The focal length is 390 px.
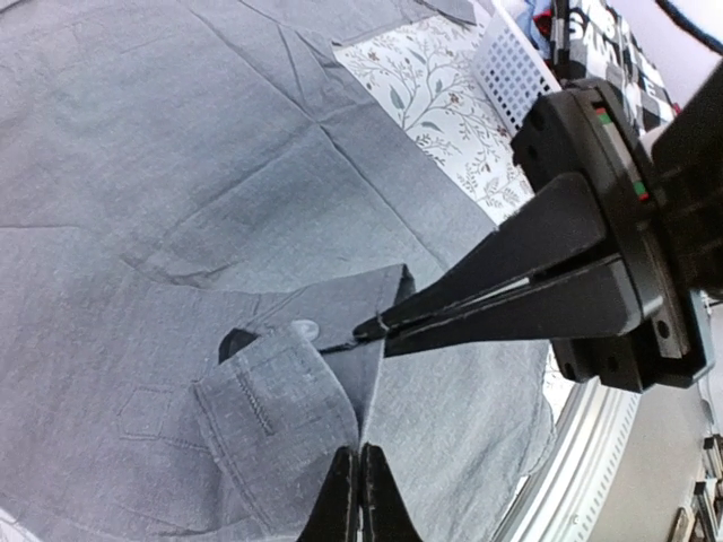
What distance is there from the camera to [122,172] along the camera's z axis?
0.218 meters

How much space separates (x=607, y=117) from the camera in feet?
0.307

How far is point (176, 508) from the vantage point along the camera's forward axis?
0.170 meters

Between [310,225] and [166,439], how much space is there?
171 millimetres

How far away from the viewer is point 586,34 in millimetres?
333

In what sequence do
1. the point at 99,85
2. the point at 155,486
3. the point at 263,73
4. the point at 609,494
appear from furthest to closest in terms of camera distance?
the point at 609,494, the point at 263,73, the point at 99,85, the point at 155,486

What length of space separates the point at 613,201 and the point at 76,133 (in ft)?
0.993

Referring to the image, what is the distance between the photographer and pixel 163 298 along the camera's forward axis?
21.0 centimetres

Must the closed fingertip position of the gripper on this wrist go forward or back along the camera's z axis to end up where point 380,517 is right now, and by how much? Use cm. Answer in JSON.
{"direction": "back", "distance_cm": 3.3}

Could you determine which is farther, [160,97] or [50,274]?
[160,97]

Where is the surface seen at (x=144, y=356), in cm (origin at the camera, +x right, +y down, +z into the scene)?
(-12.3, 5.2, 19.5)

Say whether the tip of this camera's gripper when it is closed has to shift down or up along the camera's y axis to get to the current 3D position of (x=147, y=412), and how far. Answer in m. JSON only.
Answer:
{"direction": "down", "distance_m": 0.031}

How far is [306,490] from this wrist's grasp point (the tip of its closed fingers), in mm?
19

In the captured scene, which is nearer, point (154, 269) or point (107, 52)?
point (154, 269)

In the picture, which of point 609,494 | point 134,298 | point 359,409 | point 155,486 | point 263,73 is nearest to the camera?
point 359,409

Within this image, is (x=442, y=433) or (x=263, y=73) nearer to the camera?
(x=442, y=433)

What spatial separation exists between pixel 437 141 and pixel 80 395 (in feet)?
1.201

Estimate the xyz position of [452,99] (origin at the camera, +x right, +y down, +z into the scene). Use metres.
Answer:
(0.108, -0.189, 0.404)

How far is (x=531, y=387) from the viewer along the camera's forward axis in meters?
0.322

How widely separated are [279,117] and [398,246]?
14.1 centimetres

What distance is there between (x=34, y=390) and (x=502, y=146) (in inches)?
19.28

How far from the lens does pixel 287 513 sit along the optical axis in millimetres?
97

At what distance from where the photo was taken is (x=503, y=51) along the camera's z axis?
37.4cm

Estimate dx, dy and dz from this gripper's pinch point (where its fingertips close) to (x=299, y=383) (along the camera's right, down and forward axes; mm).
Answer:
(-16, -19, 8)

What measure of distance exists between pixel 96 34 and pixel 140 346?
0.870 feet

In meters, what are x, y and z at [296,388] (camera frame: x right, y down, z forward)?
(-0.017, 0.034, 0.102)

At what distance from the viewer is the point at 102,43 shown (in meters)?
0.236
